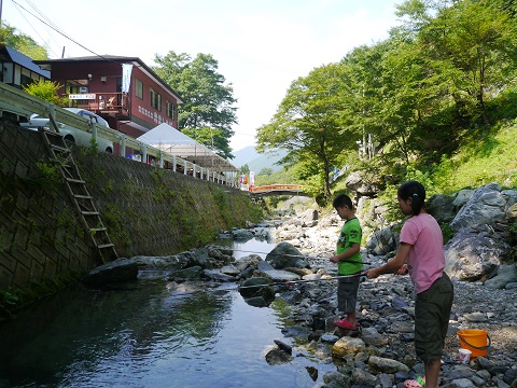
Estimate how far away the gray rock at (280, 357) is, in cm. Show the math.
Opposite edges: (265, 359), (291, 356)
Real size ≈ 35.9 cm
Size in pixels = √((291 - 265)² + (359 - 356)²) = 26 px
Focal length ≈ 370 px
Distance = focal length × real size / size in pixels = 370 × 35.9 / 26 = 510.9 cm
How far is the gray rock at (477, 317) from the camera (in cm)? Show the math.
Opposite edges: (464, 317), (487, 317)
Real size ≈ 36.2 cm
Size in pixels = 487 - 464 = 23 px
Distance = focal length × real size / size in pixels = 370 × 36.2 / 23 = 582.3 cm
